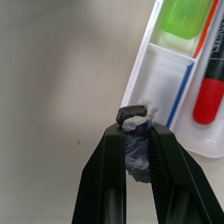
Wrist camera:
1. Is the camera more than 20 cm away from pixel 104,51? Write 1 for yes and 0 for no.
0
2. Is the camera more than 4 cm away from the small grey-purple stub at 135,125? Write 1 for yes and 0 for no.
1
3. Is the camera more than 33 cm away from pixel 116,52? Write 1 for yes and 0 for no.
0
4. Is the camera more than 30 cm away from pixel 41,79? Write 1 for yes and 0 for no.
0
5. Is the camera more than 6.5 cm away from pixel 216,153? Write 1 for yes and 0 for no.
1
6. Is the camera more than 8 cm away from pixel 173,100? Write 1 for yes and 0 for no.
1
